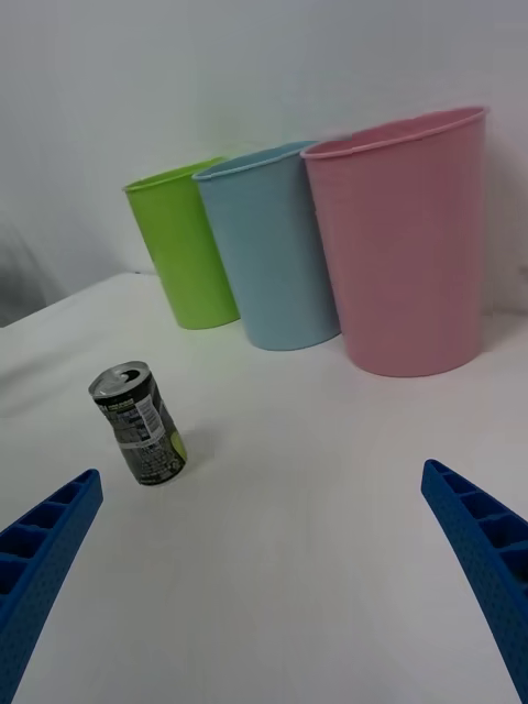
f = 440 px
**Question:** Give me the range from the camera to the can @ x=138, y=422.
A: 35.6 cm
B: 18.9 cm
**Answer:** A

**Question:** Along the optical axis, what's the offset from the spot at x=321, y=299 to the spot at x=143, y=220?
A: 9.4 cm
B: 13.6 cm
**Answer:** A

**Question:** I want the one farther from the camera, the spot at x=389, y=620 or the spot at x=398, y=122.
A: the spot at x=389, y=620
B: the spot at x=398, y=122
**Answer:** B

